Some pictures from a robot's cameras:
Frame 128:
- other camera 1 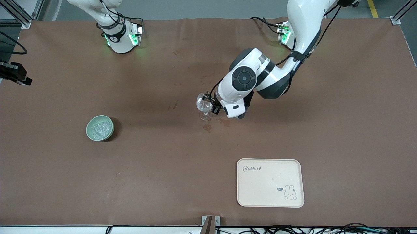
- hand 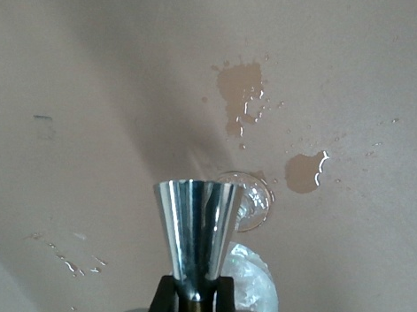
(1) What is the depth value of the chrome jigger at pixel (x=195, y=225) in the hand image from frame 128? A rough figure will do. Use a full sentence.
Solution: Looking through the camera, the chrome jigger at pixel (x=195, y=225) in the hand image from frame 128 is about 14 centimeters away.
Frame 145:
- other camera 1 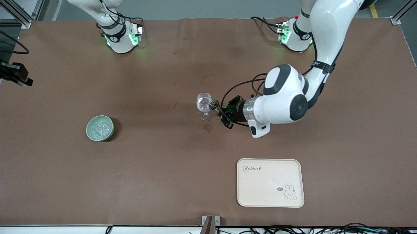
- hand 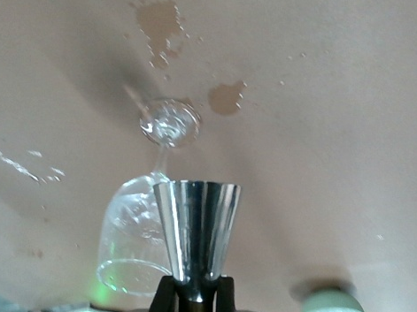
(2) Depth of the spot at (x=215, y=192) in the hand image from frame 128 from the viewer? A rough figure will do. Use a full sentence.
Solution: Measured from the camera, the spot at (x=215, y=192) in the hand image from frame 128 is 14 centimeters away.
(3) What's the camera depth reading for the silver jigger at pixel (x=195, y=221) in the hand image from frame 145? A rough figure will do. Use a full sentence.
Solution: Looking through the camera, the silver jigger at pixel (x=195, y=221) in the hand image from frame 145 is about 13 centimeters away.
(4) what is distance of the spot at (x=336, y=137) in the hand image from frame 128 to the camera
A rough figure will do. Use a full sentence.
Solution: The spot at (x=336, y=137) in the hand image from frame 128 has a depth from the camera of 31 centimeters.
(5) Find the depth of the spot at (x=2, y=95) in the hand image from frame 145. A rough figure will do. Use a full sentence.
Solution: In camera coordinates, the spot at (x=2, y=95) in the hand image from frame 145 has a depth of 39 centimeters.
